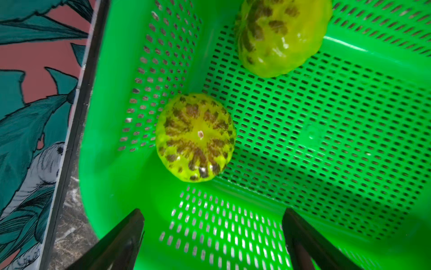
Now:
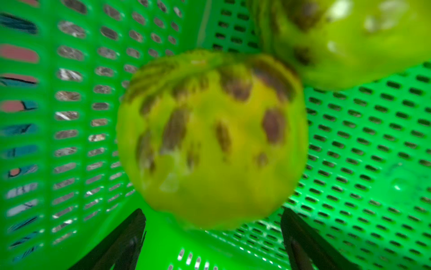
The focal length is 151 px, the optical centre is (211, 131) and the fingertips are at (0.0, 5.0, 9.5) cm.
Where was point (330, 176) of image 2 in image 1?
[278, 132]
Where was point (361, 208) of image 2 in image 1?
[295, 150]
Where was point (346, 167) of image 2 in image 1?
[285, 127]
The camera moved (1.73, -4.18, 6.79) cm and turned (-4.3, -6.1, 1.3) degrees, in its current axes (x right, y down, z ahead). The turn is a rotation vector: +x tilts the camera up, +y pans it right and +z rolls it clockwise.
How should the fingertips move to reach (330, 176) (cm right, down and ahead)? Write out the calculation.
In image 1: (278, 132)
Lens distortion: small
Without the rotation = (278, 132) rotated by (4.3, 6.1, -1.3) degrees = (298, 119)
Disparity in y = 119 − 176 = -57 px
Pixels from centre = 119 − 131 = -12 px
Depth = (focal length × move down − pixels from centre × move ahead) ÷ disparity = (151 × (-4.18) − (-12) × 6.79) ÷ (-57) = (-631.18 − (-81.48)) ÷ (-57) = -549.7 ÷ (-57) = 9.6 cm
Right of the camera ≈ 7.6 cm
Down from the camera ≈ 2.7 cm
Offset = (right, down, depth) − fingertips = (7.6, 2.7, 9.6) − (0.0, 5.0, 9.5) = (7.6, -2.3, 0.1) cm
Is that point where the fingertips would close? no
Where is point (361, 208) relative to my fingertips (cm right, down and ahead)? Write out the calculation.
In image 1: (295, 150)
Lens distortion: small
Without the rotation = (295, 150) rotated by (4.3, 6.1, -1.3) degrees = (317, 137)
Disparity in y = 137 − 208 = -71 px
Pixels from centre = 137 − 131 = 6 px
Depth = (focal length × move down − pixels from centre × move ahead) ÷ disparity = (151 × (-4.18) − 6 × 6.79) ÷ (-71) = (-631.18 − 40.74) ÷ (-71) = -671.92 ÷ (-71) = 9.5 cm
Right of the camera ≈ 9.4 cm
Down from the camera ≈ 4.5 cm
Offset = (right, down, depth) − fingertips = (9.4, 4.5, 9.5) − (0.0, 5.0, 9.5) = (9.4, -0.5, 0.0) cm
Is that point where the fingertips would close? no
